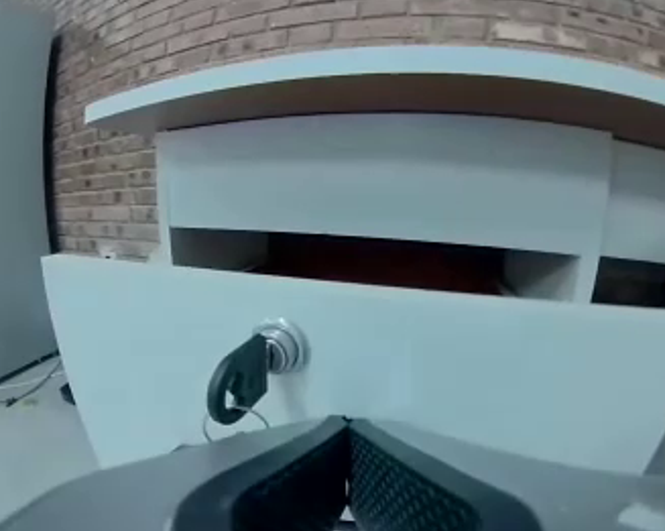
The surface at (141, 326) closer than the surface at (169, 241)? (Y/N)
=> Y
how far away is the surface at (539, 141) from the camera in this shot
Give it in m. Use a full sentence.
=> The surface at (539, 141) sits 0.154 m from the camera.
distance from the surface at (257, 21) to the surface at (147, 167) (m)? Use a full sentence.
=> The segment joining the surface at (257, 21) and the surface at (147, 167) has a length of 0.562 m.
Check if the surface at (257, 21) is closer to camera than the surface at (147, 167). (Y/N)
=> Y
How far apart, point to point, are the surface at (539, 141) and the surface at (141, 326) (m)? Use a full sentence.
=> The distance from the surface at (539, 141) to the surface at (141, 326) is 0.241 m.
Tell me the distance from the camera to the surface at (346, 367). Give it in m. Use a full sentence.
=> The photo places the surface at (346, 367) at a depth of 0.116 m.
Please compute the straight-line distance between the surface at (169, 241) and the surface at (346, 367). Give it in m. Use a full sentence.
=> The surface at (169, 241) and the surface at (346, 367) are 0.197 m apart.
